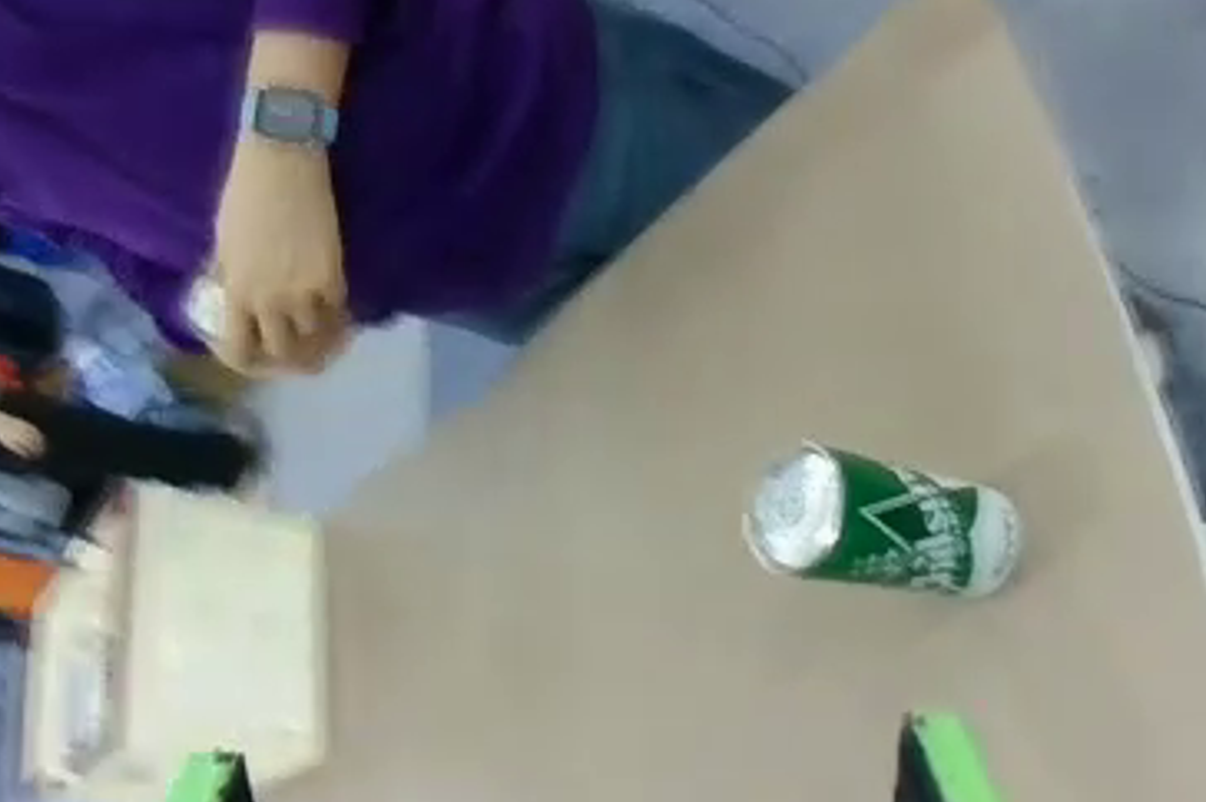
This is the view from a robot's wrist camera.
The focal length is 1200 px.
the green can observed depth:
42 cm
required jaw opening for the green can:
5 cm
